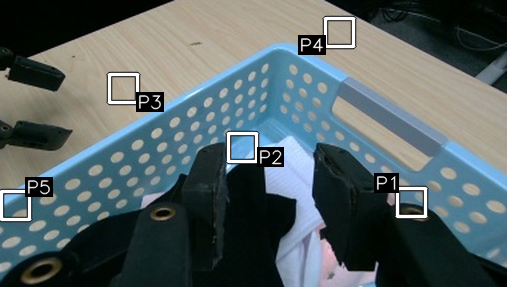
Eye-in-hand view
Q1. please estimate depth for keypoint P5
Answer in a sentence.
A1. The photo places keypoint P5 at a depth of 15.3 cm.

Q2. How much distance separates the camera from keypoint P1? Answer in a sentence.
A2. Keypoint P1 has a depth from the camera of 22.0 cm.

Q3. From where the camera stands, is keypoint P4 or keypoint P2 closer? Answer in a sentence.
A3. Between keypoint P4 and keypoint P2, the one that comes first in depth is keypoint P2.

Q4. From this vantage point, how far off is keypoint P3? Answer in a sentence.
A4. Keypoint P3 sits 32.4 cm from the camera.

